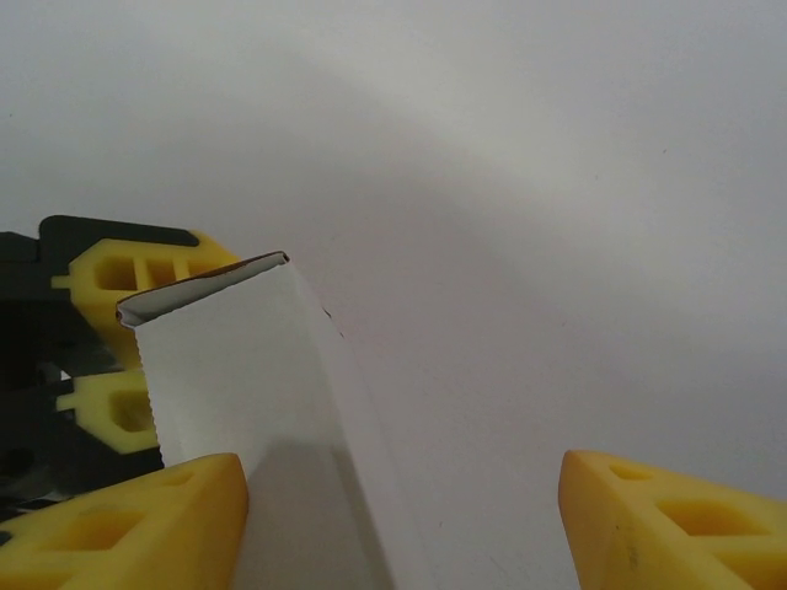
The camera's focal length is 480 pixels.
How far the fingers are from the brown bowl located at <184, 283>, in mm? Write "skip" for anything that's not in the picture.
skip
